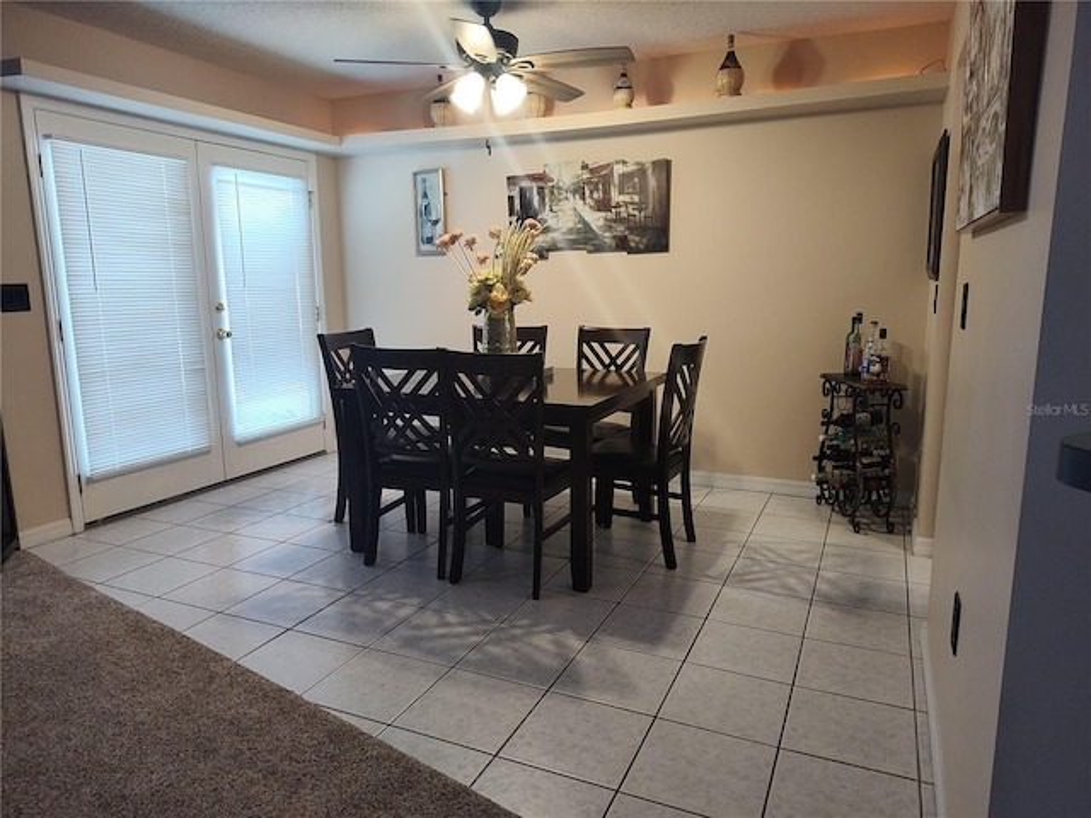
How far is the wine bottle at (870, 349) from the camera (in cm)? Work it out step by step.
Endpoints: (871, 320), (867, 378)
True span ≈ 29.9 cm
Span in pixels = √((871 − 867)² + (378 − 320)²) = 58 px
Focal length ≈ 690 px
Depth = focal length × true span / span in pixels = 690 × 29.9 / 58 = 355.7 cm
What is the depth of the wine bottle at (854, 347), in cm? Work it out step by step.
Endpoints: (856, 312), (852, 376)
True span ≈ 34.2 cm
Span in pixels = √((856 − 852)² + (376 − 312)²) = 64 px
Depth = focal length × true span / span in pixels = 690 × 34.2 / 64 = 368.7 cm
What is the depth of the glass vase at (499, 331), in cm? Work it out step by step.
Endpoints: (499, 309), (499, 353)
True span ≈ 20.8 cm
Span in pixels = 353 − 309 = 44 px
Depth = focal length × true span / span in pixels = 690 × 20.8 / 44 = 326.2 cm
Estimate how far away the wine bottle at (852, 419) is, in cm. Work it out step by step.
Endpoints: (822, 419), (884, 419)
True span ≈ 31.4 cm
Span in pixels = 884 − 822 = 62 px
Depth = focal length × true span / span in pixels = 690 × 31.4 / 62 = 349.5 cm
